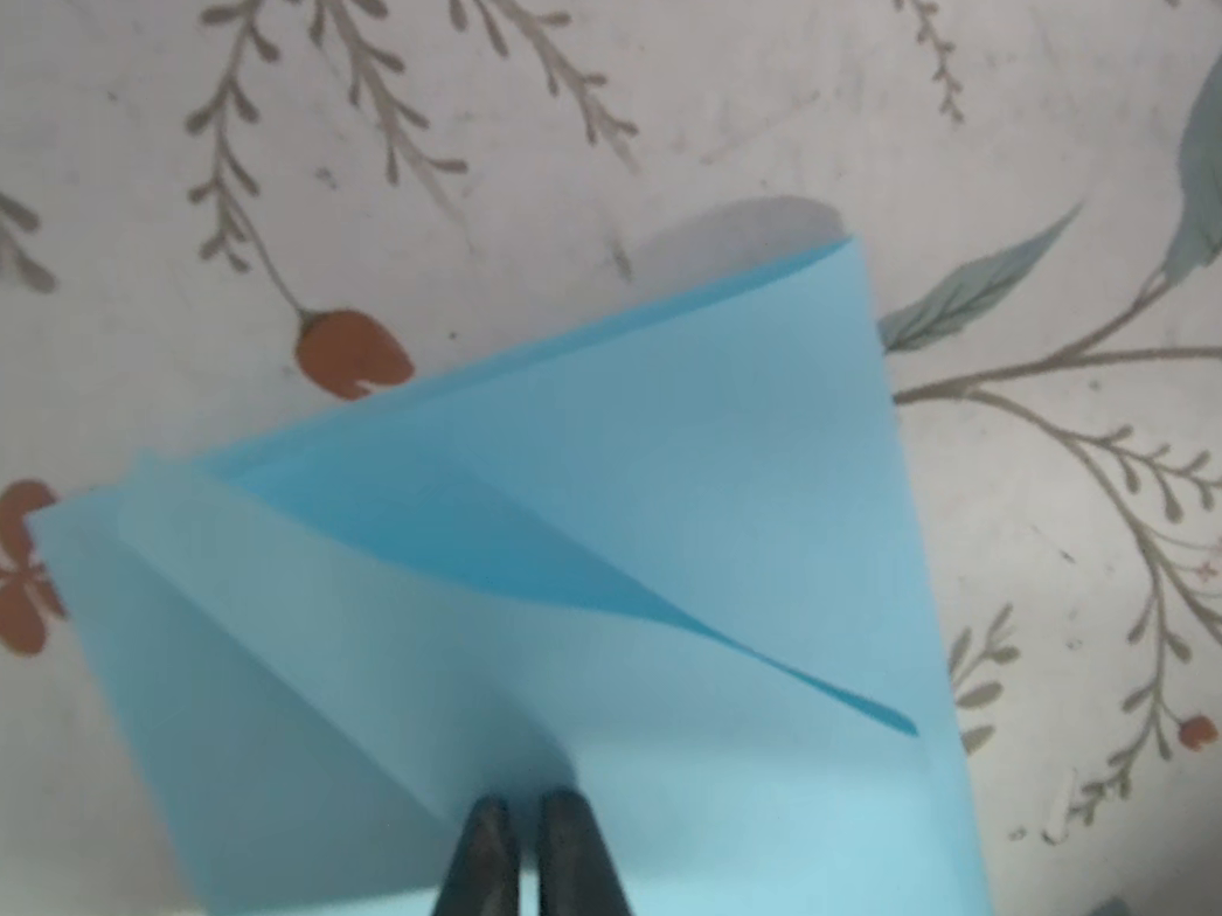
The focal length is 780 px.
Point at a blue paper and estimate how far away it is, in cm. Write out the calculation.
Location: (568, 567)
Opposite edges: (180, 861), (943, 669)
Span in the image = √((943 − 180)² + (861 − 669)²) = 787 px
Real span ≈ 9.6 cm
Depth = focal length × real span / span in the image = 780 × 9.6 / 787 = 9.5 cm
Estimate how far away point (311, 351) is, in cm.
8.3
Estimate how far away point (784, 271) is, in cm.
8.9
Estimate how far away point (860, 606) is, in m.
0.097
